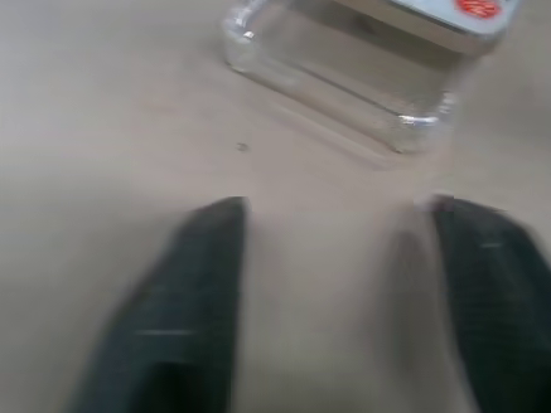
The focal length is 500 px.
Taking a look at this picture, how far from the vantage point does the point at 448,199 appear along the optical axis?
0.360 ft

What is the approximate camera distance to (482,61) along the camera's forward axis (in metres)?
0.128

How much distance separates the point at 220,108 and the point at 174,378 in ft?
0.240

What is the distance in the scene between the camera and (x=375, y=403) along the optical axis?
94 mm

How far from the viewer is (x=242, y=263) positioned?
3.93 inches

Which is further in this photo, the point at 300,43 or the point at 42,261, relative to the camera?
the point at 300,43

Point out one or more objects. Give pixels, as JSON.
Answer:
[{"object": "clear plastic phone case", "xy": [330, 78]}]

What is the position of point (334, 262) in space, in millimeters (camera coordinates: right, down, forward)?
(12, 11, 100)

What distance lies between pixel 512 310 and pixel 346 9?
0.326 feet

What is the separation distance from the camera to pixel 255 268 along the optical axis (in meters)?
0.100

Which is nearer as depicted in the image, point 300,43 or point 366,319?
point 366,319

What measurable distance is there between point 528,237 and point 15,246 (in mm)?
93

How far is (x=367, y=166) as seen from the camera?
117mm

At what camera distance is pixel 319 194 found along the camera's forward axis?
109 millimetres

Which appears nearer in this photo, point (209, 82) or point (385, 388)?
point (385, 388)

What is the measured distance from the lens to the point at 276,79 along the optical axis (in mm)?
121

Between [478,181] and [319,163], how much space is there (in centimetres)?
3.7

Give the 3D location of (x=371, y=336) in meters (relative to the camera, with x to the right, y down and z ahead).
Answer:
(0.019, 0.026, 0.098)
